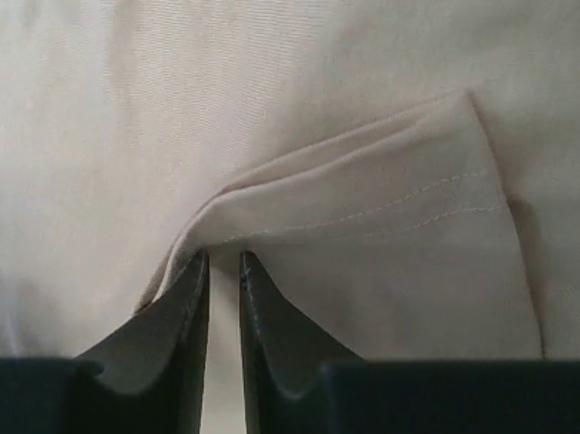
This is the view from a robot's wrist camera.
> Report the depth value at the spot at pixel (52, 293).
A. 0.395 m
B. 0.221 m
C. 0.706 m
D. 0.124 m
B
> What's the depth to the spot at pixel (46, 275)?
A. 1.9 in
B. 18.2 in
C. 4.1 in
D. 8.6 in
D
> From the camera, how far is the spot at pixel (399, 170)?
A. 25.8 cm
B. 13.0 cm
B
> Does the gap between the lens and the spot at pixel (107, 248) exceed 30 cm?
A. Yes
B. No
B
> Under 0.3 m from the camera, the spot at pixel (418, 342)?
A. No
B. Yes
B
